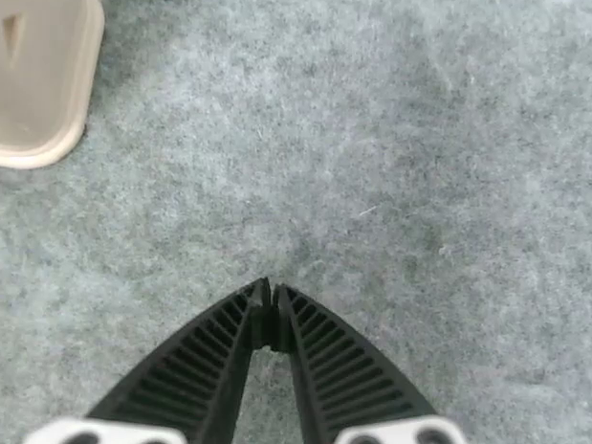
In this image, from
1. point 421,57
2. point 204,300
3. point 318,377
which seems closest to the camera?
point 318,377

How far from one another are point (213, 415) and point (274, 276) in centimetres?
7.0

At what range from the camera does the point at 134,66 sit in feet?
0.520

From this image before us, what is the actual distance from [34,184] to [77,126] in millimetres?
24

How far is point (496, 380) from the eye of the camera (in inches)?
6.07

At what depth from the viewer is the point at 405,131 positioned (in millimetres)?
166

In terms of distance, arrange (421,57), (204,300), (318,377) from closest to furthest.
(318,377) → (204,300) → (421,57)

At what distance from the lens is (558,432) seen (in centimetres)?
15.3

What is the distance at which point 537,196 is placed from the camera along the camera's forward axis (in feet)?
0.553

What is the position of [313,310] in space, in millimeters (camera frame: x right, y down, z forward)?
(5, 25, 121)

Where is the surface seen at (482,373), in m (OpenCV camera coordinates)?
(0.067, 0.054, 0.154)

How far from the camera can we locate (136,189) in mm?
151

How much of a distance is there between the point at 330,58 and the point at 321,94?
0.015m

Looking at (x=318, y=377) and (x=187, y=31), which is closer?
(x=318, y=377)

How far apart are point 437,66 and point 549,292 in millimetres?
97

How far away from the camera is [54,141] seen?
147 mm

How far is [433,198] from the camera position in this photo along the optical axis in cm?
16.3

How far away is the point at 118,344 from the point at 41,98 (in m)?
0.081

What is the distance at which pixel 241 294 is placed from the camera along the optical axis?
0.405ft

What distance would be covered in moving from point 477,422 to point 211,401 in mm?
109

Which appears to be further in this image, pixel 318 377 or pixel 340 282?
pixel 340 282

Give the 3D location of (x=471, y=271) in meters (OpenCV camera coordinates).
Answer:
(0.066, 0.018, 0.160)
